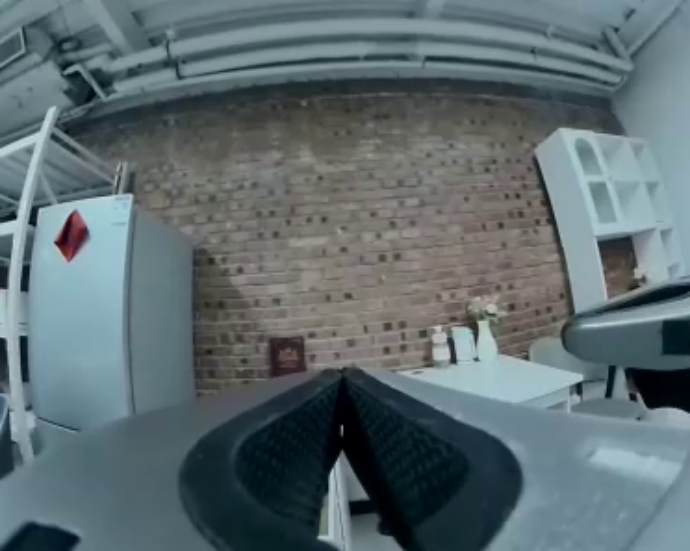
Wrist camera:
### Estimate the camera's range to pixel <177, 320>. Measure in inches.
The camera is 46.8 inches from pixel <177, 320>.

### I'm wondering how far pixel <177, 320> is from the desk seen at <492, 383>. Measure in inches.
Around 53.4 inches.

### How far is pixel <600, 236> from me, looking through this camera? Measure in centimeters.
121.3 centimeters or so.

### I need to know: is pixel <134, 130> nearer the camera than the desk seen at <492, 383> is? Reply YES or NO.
NO

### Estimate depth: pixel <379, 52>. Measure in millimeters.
Around 1358 millimeters.

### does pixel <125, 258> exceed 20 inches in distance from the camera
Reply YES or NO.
YES

